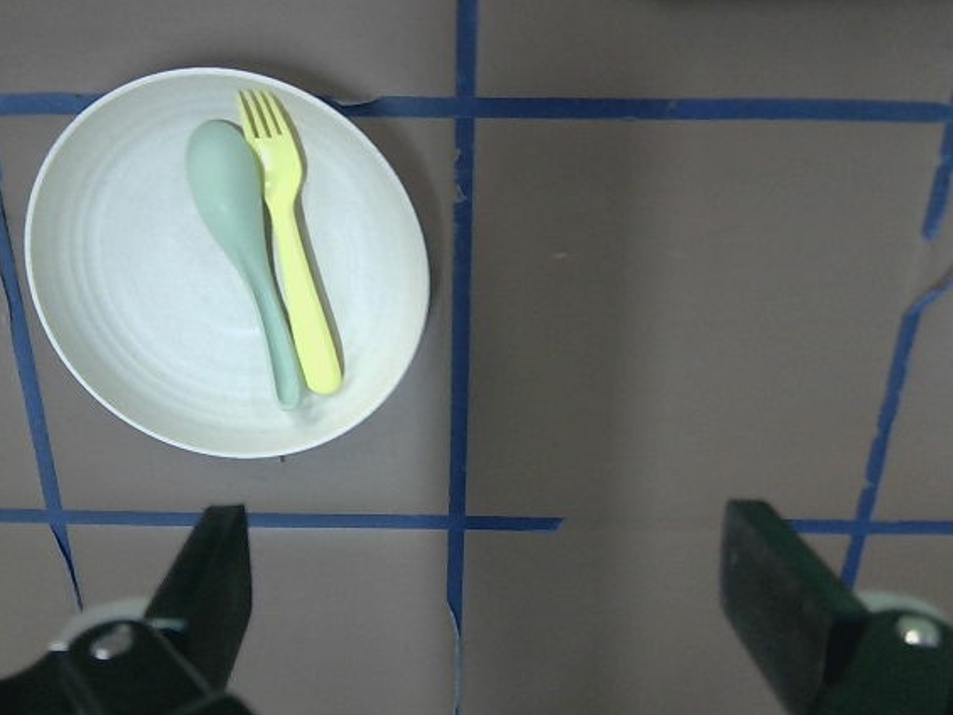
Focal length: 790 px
Prompt: The plate at (x=149, y=314) sits on which side of the fingers, left or right?
(A) right
(B) left
Response: B

Prompt: Forward distance along the tool axis, fingertips to the plate at (x=149, y=314)?
(A) 43.3 centimeters
(B) 15.9 centimeters
(C) 26.2 centimeters
(D) 71.3 centimeters
Response: C

